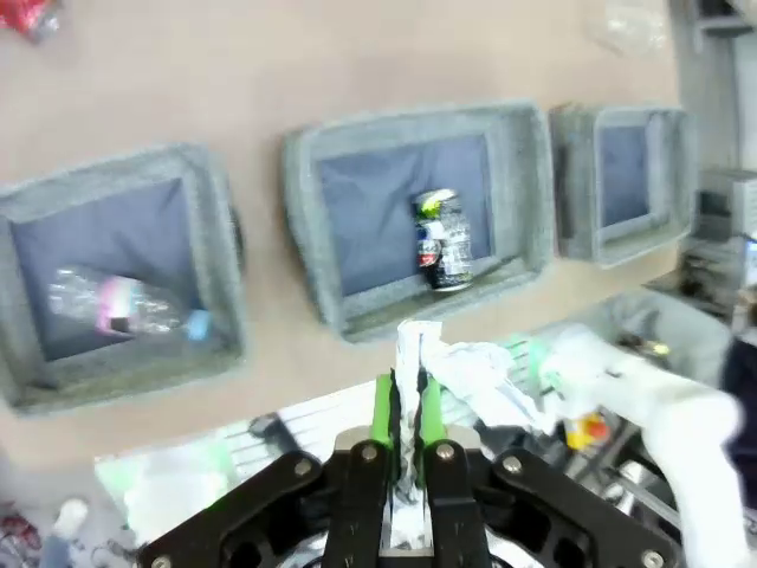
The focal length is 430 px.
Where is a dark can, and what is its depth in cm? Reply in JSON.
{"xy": [442, 227], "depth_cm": 47.1}
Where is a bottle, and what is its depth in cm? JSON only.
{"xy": [122, 307], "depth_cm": 35.8}
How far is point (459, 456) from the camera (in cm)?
10.5
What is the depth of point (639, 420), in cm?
64.3
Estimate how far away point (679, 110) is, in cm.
52.7
